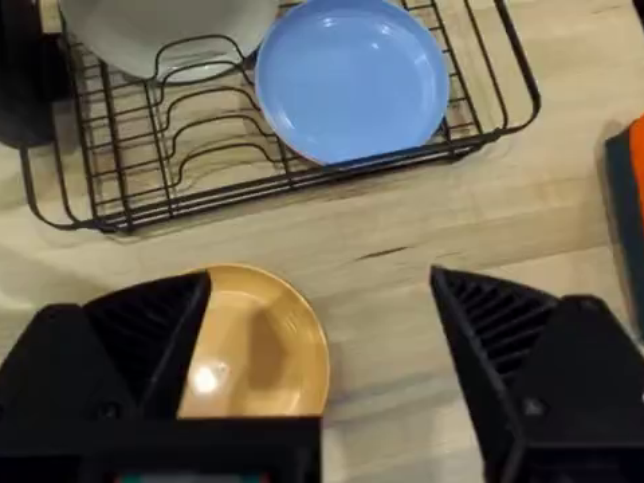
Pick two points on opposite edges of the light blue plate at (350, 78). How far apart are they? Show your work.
Actual size ≈ 18.0 cm
Edges: (254, 82), (448, 82)
Size in the image = 448 - 254 = 194 px
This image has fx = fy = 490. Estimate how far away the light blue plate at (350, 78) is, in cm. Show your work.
Depth = focal length · actual size / size in the image = 490 · 18.0 / 194 = 45.5 cm
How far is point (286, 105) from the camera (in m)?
0.454
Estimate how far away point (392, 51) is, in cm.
47.5
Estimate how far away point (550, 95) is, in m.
0.512
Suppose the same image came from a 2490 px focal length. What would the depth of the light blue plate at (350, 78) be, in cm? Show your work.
Depth = focal length · actual size / size in the image = 2490 · 18.0 / 194 = 231.0 cm
